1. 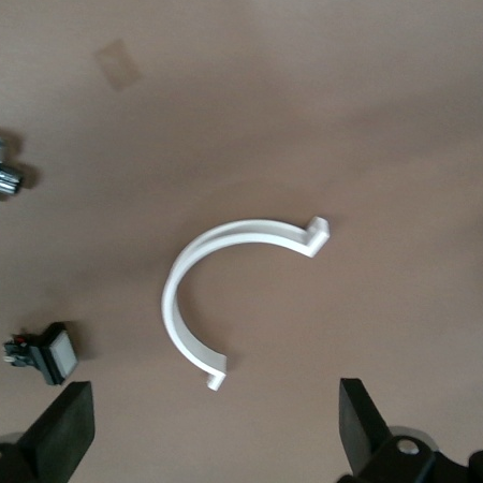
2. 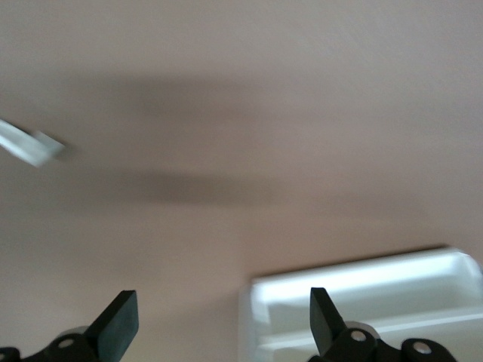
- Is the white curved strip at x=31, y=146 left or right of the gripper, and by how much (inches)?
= left 8.0
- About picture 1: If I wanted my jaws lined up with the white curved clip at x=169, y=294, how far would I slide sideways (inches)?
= left 2.1
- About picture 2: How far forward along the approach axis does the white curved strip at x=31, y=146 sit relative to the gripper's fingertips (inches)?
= 5.3
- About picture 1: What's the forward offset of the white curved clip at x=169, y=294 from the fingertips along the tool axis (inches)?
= 7.6
